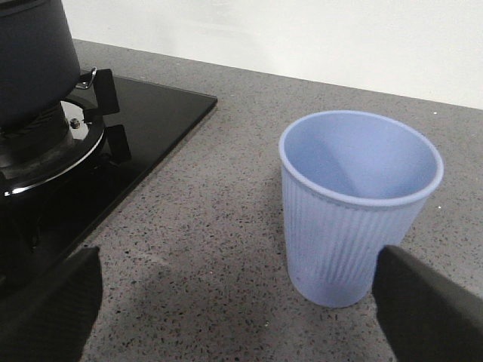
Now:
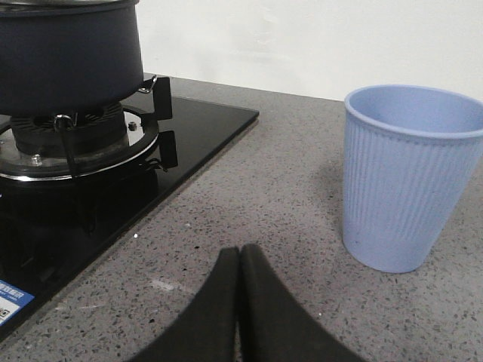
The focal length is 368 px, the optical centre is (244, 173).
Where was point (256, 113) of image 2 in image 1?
[214, 100]
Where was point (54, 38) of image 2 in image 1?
out of view
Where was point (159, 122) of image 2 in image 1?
[105, 117]
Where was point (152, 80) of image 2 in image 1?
[91, 73]
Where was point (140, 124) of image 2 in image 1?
[83, 121]
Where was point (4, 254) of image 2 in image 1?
out of view
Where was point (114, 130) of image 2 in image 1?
[52, 134]
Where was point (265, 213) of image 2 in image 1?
[211, 234]
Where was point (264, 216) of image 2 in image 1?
[210, 237]
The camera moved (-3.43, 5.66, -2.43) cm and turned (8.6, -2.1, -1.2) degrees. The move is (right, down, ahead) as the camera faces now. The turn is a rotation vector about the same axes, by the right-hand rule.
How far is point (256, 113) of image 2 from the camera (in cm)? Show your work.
In image 1: (214, 100)
Lens distortion: small
With the camera's turn undone = (214, 100) rotated by (-8.6, 2.1, 1.2) degrees = (229, 156)
Disparity in y = 156 - 113 = 43 px
Pixels from centre = 156 - 173 = -17 px
Depth = (focal length * move down - pixels from centre * move ahead) / disparity = (368 * 5.66 - (-17) * (-2.43)) / 43 = (2082.88 - 41.31) / 43 = 2041.57 / 43 = 47.5 cm
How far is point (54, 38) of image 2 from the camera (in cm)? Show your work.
In image 1: out of view, so can't triangulate
Estimated depth: about 28.1 cm
